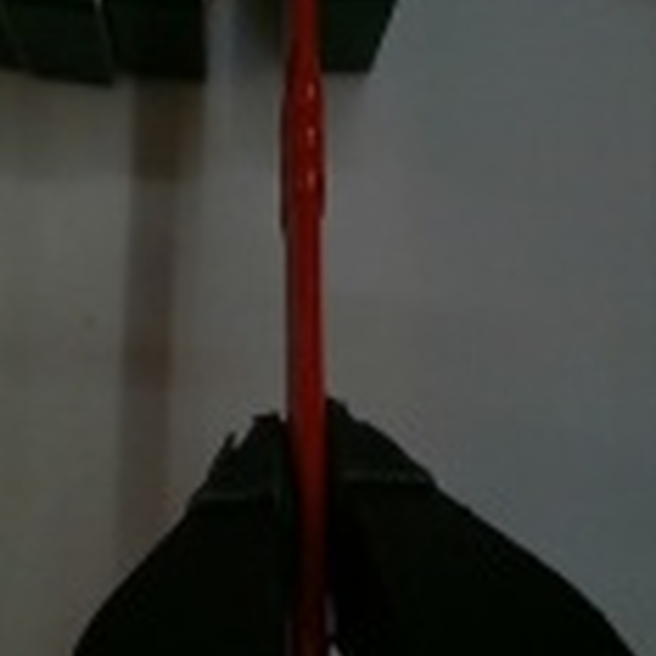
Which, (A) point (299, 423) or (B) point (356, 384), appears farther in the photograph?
(B) point (356, 384)

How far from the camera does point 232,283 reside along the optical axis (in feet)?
0.743

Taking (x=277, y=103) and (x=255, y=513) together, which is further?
(x=277, y=103)

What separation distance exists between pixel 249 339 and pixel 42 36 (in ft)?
0.244

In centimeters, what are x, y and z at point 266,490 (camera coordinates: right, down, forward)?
(-0.8, 1.5, 10.7)

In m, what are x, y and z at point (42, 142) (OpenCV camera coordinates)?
(-0.074, -0.036, 0.225)

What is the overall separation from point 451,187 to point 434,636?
0.163 m

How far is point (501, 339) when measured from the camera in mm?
234

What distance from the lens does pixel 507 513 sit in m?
0.228

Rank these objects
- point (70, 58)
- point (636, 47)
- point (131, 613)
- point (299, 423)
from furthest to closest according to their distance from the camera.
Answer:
1. point (636, 47)
2. point (70, 58)
3. point (299, 423)
4. point (131, 613)

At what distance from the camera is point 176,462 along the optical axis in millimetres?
219

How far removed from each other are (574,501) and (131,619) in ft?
0.558

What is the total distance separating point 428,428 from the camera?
228mm

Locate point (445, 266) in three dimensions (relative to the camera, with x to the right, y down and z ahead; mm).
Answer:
(30, -12, 234)

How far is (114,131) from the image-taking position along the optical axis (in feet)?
0.745

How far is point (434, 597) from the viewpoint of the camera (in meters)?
0.089

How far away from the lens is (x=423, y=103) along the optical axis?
0.782 feet

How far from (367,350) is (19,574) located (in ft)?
0.321

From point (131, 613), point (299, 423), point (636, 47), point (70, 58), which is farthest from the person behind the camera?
point (636, 47)

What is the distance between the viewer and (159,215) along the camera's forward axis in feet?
0.742

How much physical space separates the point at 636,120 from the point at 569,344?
50 mm

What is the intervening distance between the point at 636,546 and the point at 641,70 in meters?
0.096

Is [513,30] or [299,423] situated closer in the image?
[299,423]
